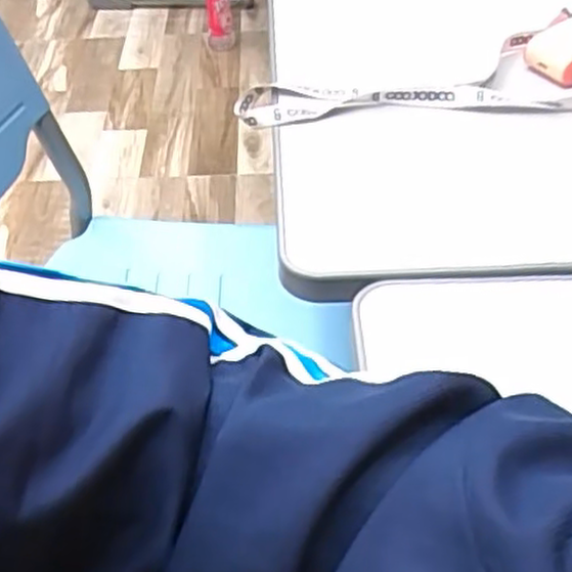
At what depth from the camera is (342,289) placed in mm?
427

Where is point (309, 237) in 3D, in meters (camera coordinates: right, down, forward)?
(0.018, -0.040, 0.614)

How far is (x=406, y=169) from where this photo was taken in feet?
1.846

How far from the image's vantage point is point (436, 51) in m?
1.256

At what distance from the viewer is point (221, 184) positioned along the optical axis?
1460mm

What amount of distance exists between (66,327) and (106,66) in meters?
1.644

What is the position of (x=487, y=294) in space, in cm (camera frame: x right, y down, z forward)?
(10.7, 0.3, 42.4)

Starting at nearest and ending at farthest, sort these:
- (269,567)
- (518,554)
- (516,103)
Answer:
1. (518,554)
2. (269,567)
3. (516,103)

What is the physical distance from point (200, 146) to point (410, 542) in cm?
132.8

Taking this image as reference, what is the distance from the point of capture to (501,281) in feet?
1.376

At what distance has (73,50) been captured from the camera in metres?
1.834

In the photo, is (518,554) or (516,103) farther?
(516,103)

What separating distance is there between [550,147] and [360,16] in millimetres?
758

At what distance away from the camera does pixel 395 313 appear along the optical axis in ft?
1.412

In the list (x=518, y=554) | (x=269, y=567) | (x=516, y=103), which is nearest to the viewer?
(x=518, y=554)

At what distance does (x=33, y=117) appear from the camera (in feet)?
2.512

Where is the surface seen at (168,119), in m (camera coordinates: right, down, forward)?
(-0.268, -0.380, 1.691)

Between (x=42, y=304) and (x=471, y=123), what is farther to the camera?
(x=471, y=123)

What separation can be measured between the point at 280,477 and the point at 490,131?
0.344 metres

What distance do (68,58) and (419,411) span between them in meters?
1.751

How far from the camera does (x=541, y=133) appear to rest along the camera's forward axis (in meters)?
0.533

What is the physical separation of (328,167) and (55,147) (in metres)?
0.373
